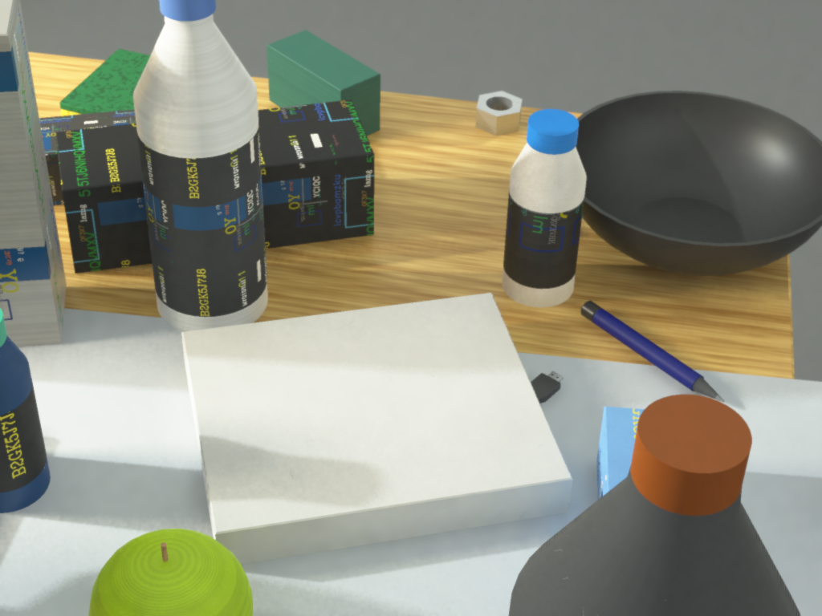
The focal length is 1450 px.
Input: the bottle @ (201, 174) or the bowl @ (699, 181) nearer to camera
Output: In the depth comparison of the bottle @ (201, 174) and the bowl @ (699, 181), the closer one is the bottle.
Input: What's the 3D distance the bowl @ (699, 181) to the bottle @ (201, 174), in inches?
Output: A string stretched from the bowl @ (699, 181) to the bottle @ (201, 174) would measure 14.9 in.
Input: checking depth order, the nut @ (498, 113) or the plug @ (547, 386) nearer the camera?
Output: Of the two, the nut @ (498, 113) and the plug @ (547, 386), the one nearest the camera is the plug.
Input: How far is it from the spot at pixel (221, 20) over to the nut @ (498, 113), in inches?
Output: From the spot at pixel (221, 20) to the nut @ (498, 113) it is 78.9 in.
